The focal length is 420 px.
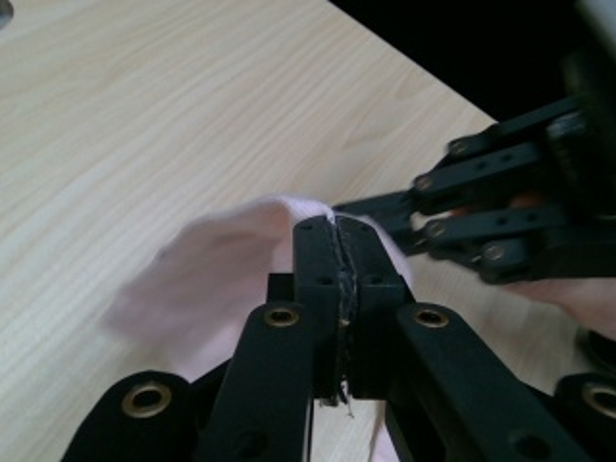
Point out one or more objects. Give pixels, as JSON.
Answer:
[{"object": "cloth", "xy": [214, 276]}]

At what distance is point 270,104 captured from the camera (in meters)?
0.33

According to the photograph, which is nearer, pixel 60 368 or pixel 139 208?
pixel 60 368

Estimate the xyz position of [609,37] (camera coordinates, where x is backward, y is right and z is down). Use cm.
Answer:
(-12.6, 9.0, -5.8)

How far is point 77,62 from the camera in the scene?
29.0 centimetres

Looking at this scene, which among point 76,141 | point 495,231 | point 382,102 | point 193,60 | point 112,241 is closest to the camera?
point 495,231

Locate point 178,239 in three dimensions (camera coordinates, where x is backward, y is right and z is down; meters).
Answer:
(-0.245, -0.077, 0.005)

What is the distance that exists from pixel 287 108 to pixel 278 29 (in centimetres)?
9.6

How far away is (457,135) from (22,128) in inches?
13.27

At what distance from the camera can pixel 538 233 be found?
15.3 cm

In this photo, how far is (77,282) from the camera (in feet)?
0.73

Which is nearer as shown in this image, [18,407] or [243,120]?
[18,407]

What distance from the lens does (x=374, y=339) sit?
8.2cm

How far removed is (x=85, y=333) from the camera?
8.30 inches

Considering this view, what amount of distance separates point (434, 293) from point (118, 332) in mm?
199

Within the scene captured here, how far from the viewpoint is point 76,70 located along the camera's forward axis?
28.6cm

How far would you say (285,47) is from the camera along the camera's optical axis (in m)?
0.37

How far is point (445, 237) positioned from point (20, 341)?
206 millimetres
